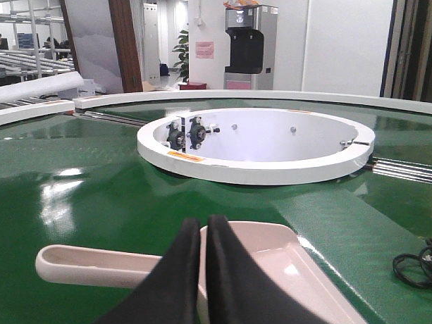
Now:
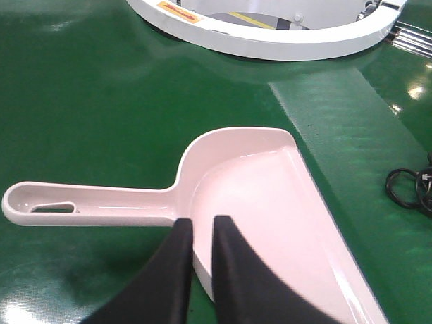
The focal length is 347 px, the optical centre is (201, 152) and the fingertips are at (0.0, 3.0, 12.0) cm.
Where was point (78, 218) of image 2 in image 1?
[100, 273]
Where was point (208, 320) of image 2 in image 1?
out of view
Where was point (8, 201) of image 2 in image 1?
[42, 256]
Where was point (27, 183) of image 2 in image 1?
[58, 247]
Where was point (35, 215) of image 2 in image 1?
[63, 267]
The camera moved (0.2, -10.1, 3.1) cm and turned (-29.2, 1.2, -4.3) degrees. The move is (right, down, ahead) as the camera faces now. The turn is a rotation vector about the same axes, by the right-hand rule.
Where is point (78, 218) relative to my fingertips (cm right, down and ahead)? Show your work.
Match in image 1: (100, 273)
Lens distortion: small
Without the rotation = (100, 273) rotated by (29.2, -1.2, 4.3) degrees = (94, 83)
Disparity in y = 83 − 218 = -135 px
Pixels from centre = 83 − 152 = -69 px
Depth = (focal length × move down − pixels from centre × move ahead) / disparity = (347 × (-10.1) − (-69) × 3.1) / (-135) = (-3504.7 − (-213.9)) / (-135) = -3290.8 / (-135) = 24.4 cm
Right of the camera ≈ -8.5 cm
Down from the camera ≈ 4.6 cm
From the fingertips = (right, down, depth) − fingertips = (-8.5, 4.6, 24.4) − (0.0, 3.0, 12.0) = (-8.5, 1.6, 12.4) cm
Is that point where the fingertips would close? no
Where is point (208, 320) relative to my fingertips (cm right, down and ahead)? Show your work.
Match in image 1: out of view, so can't triangulate
Depth ≈ 28.5 cm
Right of the camera ≈ 0.7 cm
Down from the camera ≈ 13.7 cm
From the fingertips = (right, down, depth) − fingertips = (0.7, 13.7, 28.5) − (0.0, 3.0, 12.0) = (0.7, 10.7, 16.5) cm
Is that point where the fingertips would close? no
